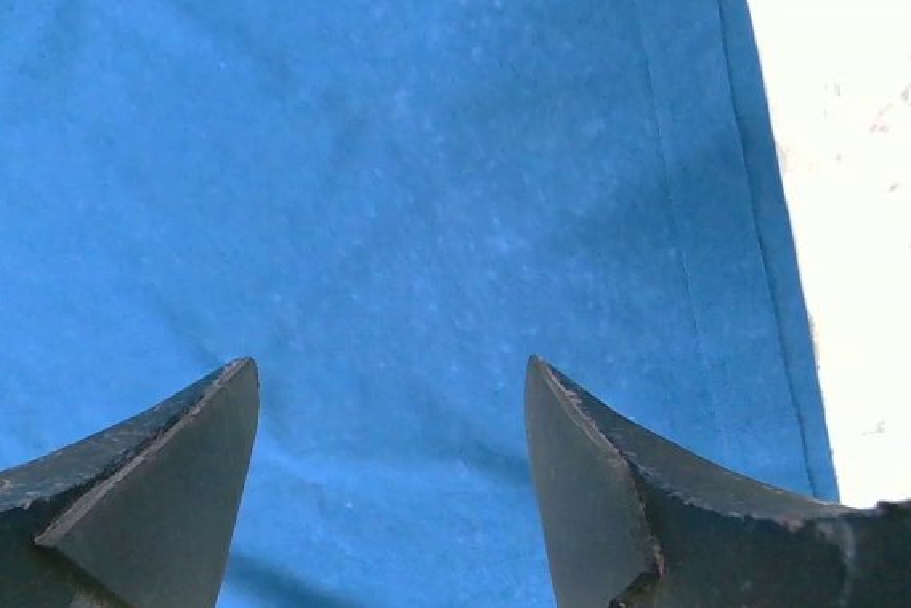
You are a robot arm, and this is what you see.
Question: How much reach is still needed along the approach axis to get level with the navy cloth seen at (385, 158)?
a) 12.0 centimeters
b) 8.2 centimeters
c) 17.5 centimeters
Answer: a

